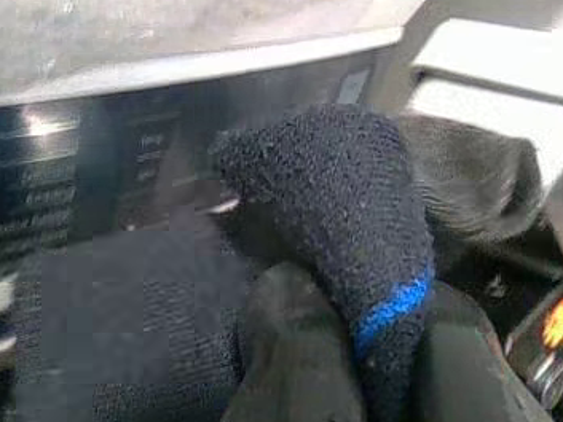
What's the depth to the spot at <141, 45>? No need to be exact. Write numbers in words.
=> Seventeen centimetres.
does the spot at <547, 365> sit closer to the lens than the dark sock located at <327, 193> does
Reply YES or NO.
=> NO.
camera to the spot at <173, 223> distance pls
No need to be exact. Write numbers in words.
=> Eleven centimetres.
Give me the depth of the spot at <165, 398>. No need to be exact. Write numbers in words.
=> Ten centimetres.
